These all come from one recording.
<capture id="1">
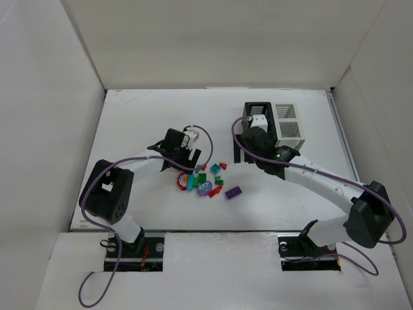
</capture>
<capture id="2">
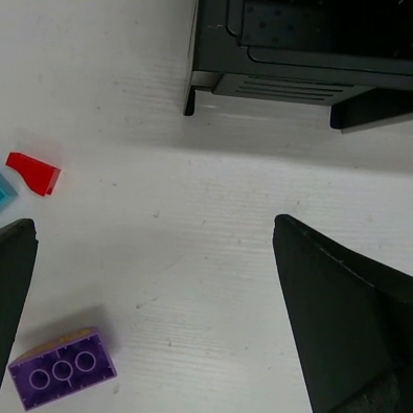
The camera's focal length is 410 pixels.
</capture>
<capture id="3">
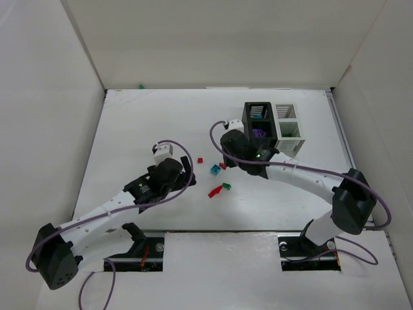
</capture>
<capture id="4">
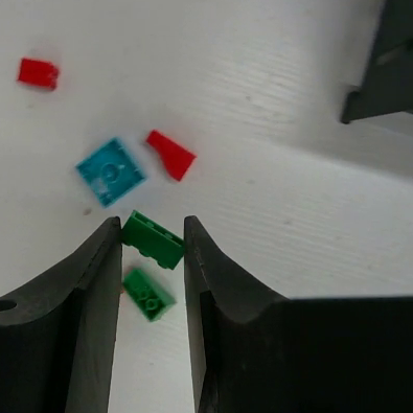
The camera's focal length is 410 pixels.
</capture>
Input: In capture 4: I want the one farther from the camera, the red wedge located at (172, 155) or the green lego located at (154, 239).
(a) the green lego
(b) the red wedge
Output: (b)
